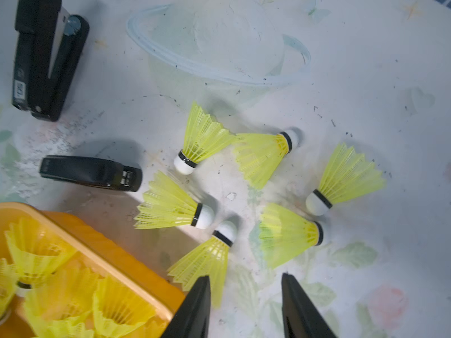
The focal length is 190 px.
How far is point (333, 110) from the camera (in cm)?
26.7
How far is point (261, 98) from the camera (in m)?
0.27
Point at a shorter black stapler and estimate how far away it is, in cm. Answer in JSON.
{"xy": [90, 171], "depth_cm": 21.2}
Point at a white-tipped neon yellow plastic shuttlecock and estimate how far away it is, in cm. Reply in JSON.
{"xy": [169, 208], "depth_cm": 22.1}
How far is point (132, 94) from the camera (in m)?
0.28
